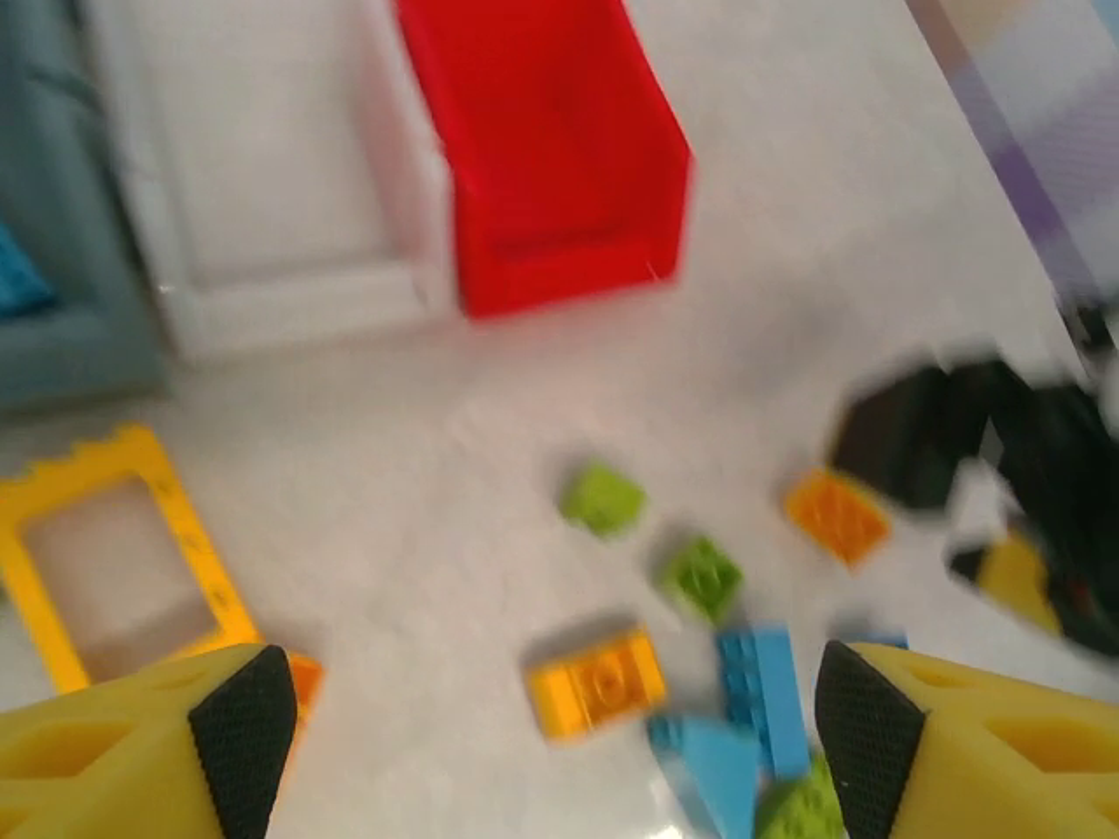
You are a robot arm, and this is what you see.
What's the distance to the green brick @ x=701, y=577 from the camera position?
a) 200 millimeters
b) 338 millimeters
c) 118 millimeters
b) 338 millimeters
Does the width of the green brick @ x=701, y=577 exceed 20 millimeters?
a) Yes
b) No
a) Yes
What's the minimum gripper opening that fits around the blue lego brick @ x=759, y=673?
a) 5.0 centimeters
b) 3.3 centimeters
b) 3.3 centimeters
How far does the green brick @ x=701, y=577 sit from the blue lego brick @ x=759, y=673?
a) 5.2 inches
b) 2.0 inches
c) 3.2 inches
b) 2.0 inches
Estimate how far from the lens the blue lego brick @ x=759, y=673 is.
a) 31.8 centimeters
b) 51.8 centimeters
a) 31.8 centimeters
